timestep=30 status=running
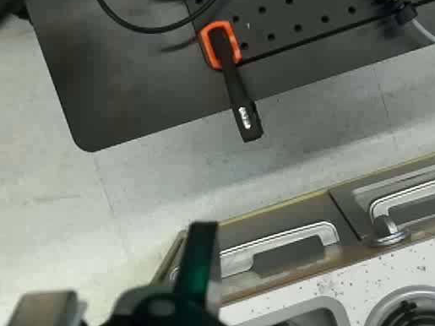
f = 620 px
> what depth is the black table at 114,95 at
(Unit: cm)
Roughly 56.5 centimetres
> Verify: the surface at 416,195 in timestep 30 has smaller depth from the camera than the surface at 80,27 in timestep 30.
No
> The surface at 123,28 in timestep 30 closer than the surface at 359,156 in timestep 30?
Yes
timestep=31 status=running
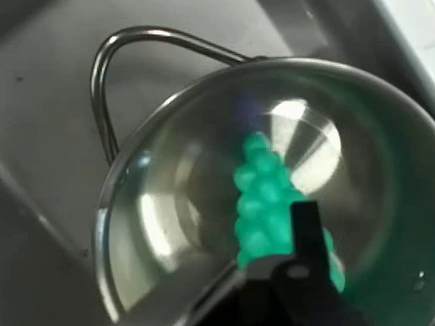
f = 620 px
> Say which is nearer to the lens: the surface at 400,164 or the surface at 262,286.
The surface at 262,286
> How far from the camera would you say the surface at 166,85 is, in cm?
Roughly 24.4 centimetres
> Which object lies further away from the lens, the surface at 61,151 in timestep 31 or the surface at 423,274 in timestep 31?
The surface at 61,151 in timestep 31
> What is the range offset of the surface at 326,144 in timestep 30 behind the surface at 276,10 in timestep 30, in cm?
Roughly 72.1 centimetres
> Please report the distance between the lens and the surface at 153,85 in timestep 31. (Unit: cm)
Roughly 24.3 centimetres
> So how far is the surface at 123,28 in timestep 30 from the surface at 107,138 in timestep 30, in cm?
Roughly 9.7 centimetres
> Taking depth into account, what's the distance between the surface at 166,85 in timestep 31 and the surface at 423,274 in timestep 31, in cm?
Roughly 11.9 centimetres
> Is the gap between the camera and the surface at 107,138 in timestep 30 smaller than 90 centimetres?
Yes
